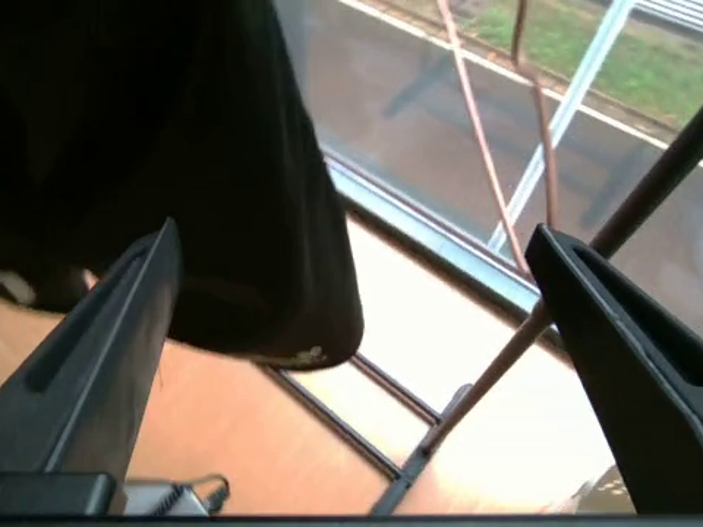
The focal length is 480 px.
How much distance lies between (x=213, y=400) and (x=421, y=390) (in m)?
0.530

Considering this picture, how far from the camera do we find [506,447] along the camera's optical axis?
116.0 centimetres

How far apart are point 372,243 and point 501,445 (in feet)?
2.135

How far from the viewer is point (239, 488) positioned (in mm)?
1079

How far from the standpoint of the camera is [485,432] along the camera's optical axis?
117.5 cm

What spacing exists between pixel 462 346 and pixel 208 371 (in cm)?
67.6

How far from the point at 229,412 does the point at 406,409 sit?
17.47 inches

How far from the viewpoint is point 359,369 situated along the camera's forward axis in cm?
123.8

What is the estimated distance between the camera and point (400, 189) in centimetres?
146.8

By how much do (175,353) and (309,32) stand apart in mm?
920

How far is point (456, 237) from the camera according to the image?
4.676ft

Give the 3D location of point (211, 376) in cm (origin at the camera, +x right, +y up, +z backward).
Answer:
(-36.5, -29.5, -121.2)

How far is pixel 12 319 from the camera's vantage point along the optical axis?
1.322 meters

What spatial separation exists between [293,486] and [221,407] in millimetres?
261

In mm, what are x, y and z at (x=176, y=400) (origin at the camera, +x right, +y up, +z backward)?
(-446, -349, -1177)

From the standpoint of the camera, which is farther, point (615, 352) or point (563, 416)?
point (563, 416)

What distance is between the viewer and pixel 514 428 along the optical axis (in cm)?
118.7

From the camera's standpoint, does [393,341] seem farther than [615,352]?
Yes

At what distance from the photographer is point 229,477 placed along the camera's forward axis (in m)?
1.094

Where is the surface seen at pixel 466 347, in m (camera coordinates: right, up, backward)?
(0.306, -0.226, -1.292)
